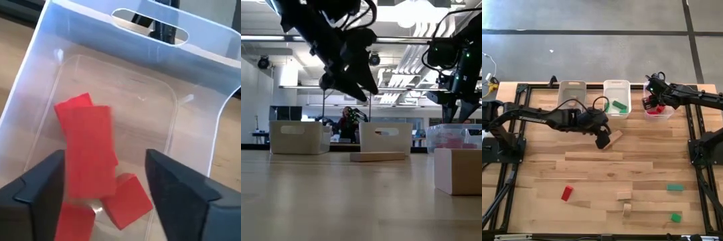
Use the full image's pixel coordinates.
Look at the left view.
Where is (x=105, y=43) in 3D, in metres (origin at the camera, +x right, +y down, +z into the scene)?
(-0.014, -0.071, 0.202)

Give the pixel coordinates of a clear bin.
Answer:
(203,60)

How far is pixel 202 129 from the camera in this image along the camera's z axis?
233 millimetres

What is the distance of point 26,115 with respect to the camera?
0.615 feet

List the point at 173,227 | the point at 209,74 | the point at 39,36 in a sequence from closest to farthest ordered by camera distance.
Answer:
the point at 173,227 < the point at 39,36 < the point at 209,74

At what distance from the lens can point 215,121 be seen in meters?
0.238

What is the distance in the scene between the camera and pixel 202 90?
0.781 feet

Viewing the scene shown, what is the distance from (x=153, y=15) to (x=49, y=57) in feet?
0.337

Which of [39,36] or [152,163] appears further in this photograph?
[39,36]

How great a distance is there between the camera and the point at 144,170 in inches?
8.20

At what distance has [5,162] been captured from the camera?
17.6 cm

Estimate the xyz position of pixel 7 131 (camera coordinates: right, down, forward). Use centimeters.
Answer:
(-10.1, 1.0, 18.1)

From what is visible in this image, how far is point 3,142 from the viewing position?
0.179m

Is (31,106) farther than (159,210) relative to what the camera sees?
Yes

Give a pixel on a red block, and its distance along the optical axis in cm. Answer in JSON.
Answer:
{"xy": [90, 150], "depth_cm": 13.2}

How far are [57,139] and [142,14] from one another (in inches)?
4.79

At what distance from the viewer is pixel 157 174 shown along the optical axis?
0.092 m

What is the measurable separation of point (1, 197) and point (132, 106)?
0.558ft

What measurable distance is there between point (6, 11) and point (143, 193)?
20.2cm
